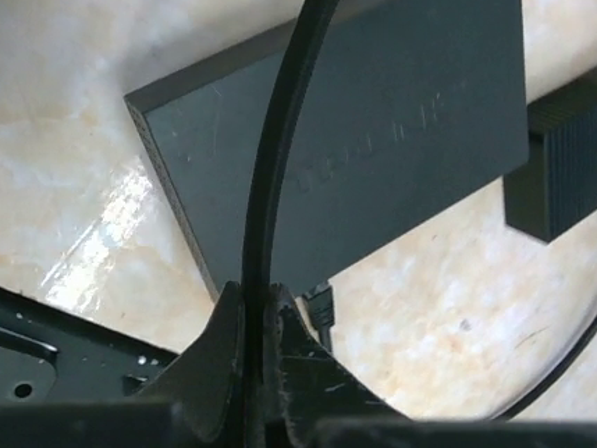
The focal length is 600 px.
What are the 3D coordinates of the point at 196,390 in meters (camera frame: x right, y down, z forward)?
(-0.014, 0.023, 0.081)

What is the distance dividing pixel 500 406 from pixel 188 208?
11.88 inches

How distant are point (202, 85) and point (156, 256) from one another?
0.077 m

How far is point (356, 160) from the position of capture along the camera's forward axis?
9.25 inches

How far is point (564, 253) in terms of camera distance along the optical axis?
1.239 ft

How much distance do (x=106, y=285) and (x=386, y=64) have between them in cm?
13.5

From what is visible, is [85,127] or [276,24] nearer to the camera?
[85,127]

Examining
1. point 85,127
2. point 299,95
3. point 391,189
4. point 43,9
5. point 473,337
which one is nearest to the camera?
point 299,95

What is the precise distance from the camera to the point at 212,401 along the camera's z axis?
0.252 ft

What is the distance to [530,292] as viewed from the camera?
37.8 centimetres

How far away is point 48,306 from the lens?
8.82 inches

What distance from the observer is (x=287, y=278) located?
9.52 inches

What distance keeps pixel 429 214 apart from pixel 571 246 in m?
0.158

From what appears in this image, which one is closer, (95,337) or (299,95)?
(299,95)

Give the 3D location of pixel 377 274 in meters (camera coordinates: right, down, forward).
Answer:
(0.039, 0.025, 0.303)

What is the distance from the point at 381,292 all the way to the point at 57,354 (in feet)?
0.522

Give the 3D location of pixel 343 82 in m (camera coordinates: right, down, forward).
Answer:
(0.016, -0.051, 0.217)

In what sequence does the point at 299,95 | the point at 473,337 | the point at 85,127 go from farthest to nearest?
1. the point at 473,337
2. the point at 85,127
3. the point at 299,95

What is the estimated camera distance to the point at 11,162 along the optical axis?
19.4cm

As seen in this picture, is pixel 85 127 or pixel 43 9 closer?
pixel 43 9

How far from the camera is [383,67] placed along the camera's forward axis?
0.223 m

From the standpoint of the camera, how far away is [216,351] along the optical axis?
0.097 metres

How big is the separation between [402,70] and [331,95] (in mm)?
32
